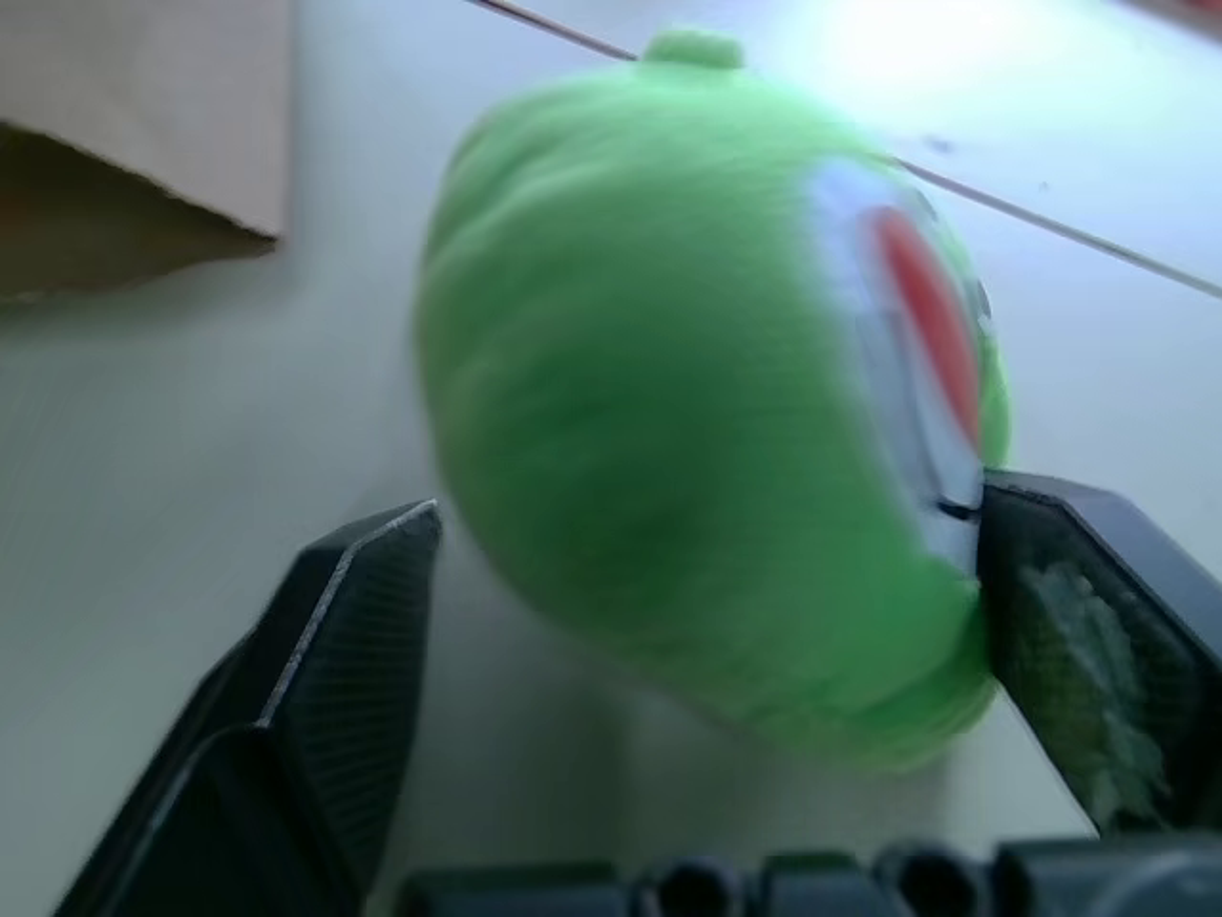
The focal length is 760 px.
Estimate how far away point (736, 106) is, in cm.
8.3
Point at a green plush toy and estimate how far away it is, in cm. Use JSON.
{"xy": [707, 390], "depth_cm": 6.9}
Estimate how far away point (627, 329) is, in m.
0.07
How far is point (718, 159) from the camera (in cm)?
7.6
